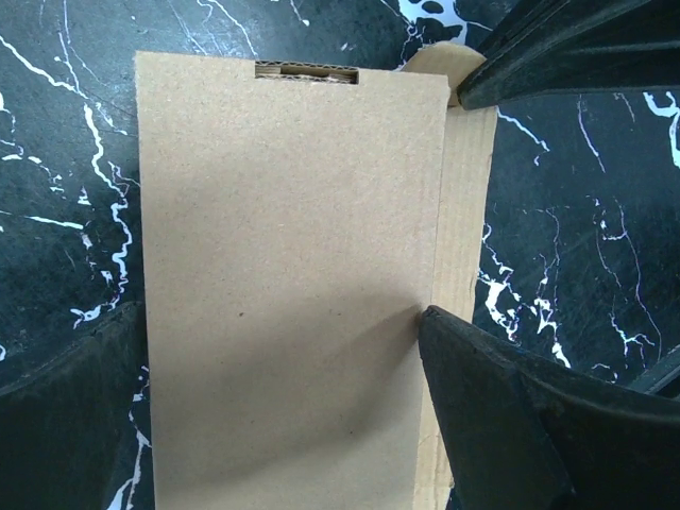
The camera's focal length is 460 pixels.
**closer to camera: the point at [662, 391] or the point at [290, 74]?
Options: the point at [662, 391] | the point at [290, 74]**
the point at [290, 74]

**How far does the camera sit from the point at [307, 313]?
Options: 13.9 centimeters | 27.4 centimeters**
13.9 centimeters

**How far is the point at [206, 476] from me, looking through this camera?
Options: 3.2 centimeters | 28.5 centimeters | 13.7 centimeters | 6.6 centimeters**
13.7 centimeters

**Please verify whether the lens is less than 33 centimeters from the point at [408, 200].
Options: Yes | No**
Yes

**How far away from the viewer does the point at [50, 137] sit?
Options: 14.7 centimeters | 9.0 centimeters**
14.7 centimeters

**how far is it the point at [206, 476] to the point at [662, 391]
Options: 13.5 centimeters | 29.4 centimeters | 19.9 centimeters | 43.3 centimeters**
29.4 centimeters

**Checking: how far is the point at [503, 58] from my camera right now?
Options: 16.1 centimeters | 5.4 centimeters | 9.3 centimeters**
16.1 centimeters

